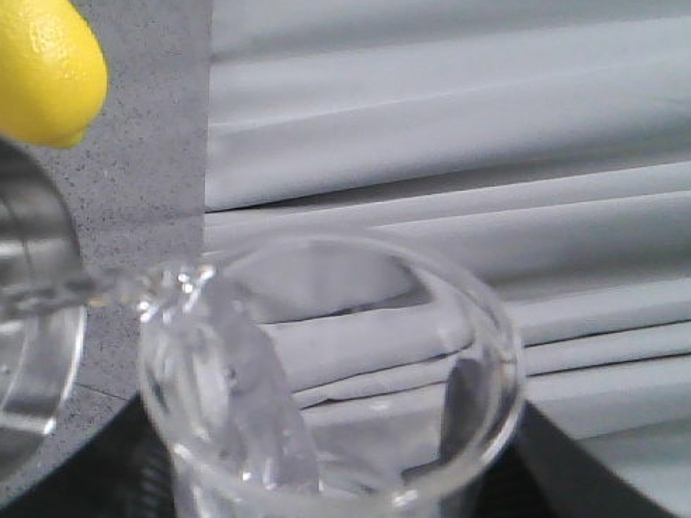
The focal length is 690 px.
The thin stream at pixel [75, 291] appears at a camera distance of 115 mm.
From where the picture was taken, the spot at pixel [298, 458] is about 101 mm away.
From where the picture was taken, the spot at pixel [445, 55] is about 752 mm away.
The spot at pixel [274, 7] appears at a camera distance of 770 mm.
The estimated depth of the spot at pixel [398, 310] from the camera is 131 mm.
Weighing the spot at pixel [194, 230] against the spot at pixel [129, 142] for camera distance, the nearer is the spot at pixel [129, 142].
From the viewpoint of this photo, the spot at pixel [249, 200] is 700 mm away.
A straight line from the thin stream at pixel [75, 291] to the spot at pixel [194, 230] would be 560 mm long.
